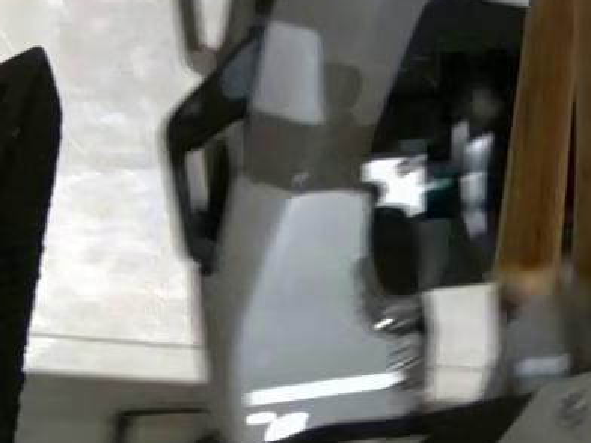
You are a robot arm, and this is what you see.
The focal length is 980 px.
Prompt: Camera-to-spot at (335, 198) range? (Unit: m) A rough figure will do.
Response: Its depth is about 0.67 metres.

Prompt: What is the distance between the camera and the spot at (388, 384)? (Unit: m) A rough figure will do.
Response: The depth is 0.82 metres.

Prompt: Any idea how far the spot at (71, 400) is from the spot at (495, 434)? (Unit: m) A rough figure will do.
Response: Around 0.93 metres.

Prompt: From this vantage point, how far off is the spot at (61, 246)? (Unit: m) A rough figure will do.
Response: The spot at (61, 246) sits about 1.07 metres away.

